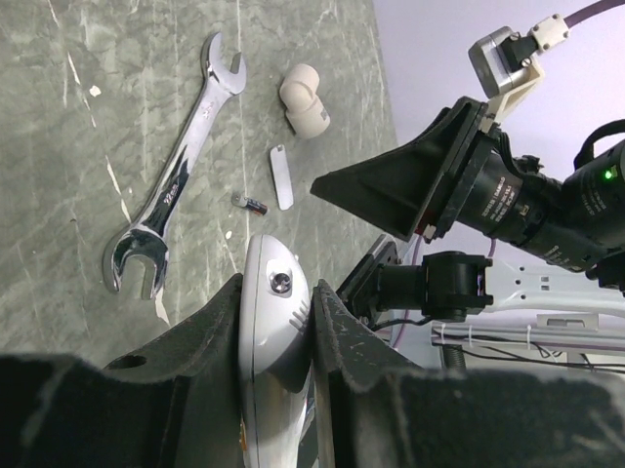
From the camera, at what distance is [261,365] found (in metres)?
0.10

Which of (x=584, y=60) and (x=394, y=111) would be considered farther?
(x=394, y=111)

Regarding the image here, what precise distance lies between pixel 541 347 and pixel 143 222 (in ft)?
2.63

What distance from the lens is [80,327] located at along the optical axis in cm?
22.6

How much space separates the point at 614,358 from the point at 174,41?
86.1cm

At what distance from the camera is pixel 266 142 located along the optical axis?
0.40 metres

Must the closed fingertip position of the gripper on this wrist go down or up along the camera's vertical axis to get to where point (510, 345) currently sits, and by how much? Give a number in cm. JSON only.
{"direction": "down", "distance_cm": 20.1}

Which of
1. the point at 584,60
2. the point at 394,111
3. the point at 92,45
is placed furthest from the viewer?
the point at 394,111

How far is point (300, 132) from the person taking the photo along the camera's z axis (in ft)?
1.41

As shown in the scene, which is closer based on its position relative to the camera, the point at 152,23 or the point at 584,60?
the point at 152,23

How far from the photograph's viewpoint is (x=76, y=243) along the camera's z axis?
0.23 meters

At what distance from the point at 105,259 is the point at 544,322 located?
2.707ft

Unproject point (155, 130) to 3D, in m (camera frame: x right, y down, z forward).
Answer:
(-0.105, -0.070, 0.280)

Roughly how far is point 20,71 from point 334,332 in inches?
8.47

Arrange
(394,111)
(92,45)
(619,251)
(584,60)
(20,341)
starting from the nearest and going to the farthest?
(20,341)
(92,45)
(619,251)
(584,60)
(394,111)

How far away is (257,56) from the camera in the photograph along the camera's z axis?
1.283 ft

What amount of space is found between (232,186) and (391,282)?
0.31 metres

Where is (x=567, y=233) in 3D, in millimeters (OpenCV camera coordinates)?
(167, 0, 279)

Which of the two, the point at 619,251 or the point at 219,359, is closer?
the point at 219,359

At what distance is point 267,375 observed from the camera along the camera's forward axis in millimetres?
99

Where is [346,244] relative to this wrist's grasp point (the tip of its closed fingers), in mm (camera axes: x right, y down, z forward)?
(53, -5, 394)

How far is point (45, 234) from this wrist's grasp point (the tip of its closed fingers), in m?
0.14

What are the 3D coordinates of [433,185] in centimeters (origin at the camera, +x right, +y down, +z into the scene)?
(7.9, -3.2, 27.9)

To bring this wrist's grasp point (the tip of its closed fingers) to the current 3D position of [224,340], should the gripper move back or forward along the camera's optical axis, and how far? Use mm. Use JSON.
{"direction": "back", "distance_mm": 59}

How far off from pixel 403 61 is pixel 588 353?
2.053ft

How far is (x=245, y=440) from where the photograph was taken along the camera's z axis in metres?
0.10

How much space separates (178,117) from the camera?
0.30 metres
